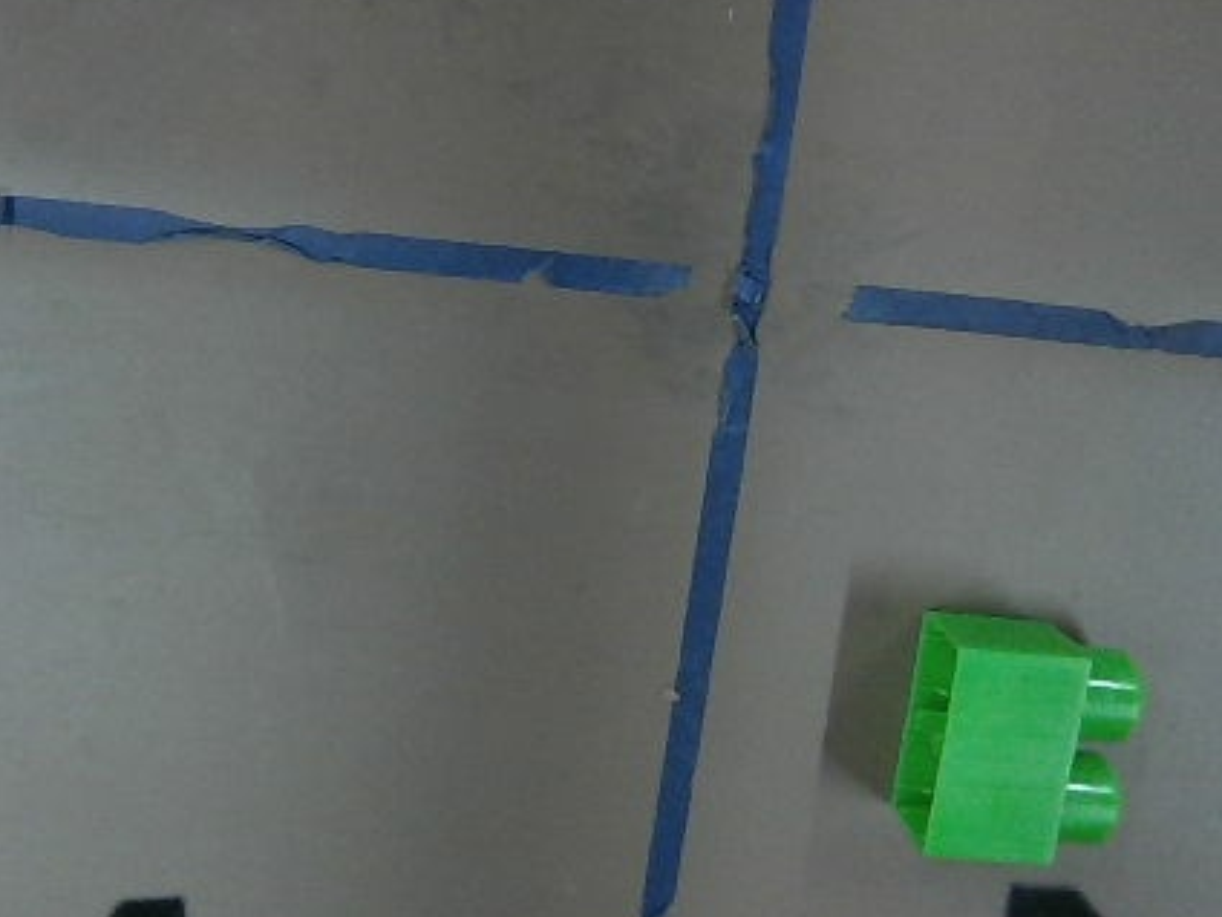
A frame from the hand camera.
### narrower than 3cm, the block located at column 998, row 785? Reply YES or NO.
NO

